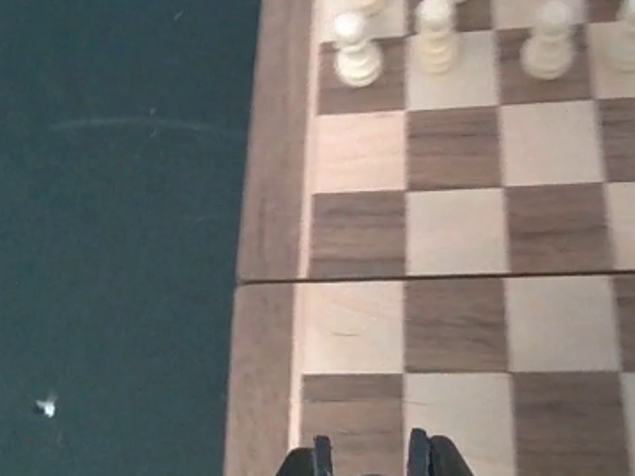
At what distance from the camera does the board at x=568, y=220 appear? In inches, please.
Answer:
8 inches
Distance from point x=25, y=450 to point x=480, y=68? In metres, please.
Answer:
0.21 metres
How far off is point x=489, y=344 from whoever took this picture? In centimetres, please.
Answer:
20 centimetres
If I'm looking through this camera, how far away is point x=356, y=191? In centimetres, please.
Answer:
23 centimetres
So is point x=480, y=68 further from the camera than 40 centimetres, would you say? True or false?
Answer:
false
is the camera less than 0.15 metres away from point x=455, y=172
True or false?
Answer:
false
